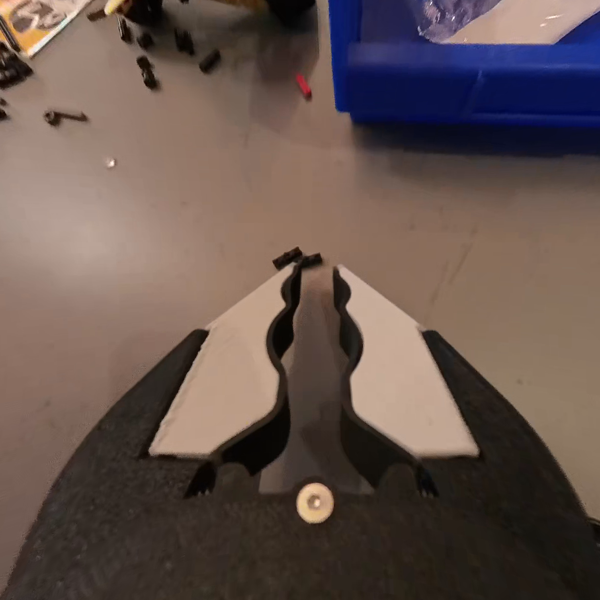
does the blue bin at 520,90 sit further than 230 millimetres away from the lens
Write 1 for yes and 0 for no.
0
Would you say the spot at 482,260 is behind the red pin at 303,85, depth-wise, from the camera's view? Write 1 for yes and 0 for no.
0
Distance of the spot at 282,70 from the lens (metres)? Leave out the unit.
0.209
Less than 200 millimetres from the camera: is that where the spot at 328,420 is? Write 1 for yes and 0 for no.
1
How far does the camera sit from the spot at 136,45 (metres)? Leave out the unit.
0.227
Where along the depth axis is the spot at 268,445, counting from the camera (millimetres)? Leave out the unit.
71
